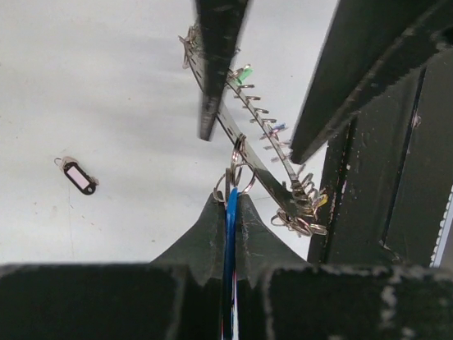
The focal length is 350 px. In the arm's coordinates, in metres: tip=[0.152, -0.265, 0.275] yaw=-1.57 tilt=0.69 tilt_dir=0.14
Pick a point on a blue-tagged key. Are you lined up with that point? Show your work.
Blue-tagged key: pixel (230, 227)
Going straight down, the gripper lands at: (261, 128)
Offset right in the image ≈ 0.005 m (as if seen from straight overhead; perspective puts the point's pixel left of the landing spot)
Offset up in the image ≈ 0.006 m (as if seen from straight overhead; perspective puts the point's pixel below the landing spot)
Image right, in the arm's axes = (cos(yaw), sin(yaw)) = (cos(-1.57), sin(-1.57)) = (0.001, -1.000)
Image up, in the arm's axes = (-sin(yaw), cos(yaw)) = (1.000, 0.001)
Move = offset right × image right + offset up × image up = 0.005 × (0.001, -1.000) + 0.006 × (1.000, 0.001) = (0.006, -0.005) m
Goal = tip + move = (0.152, -0.265) + (0.006, -0.005) = (0.158, -0.270) m
Distance to move = √(0.006² + (-0.005)²) = 0.008 m
Lined up (within 0.02 m)? 0.008 < 0.02, so yes
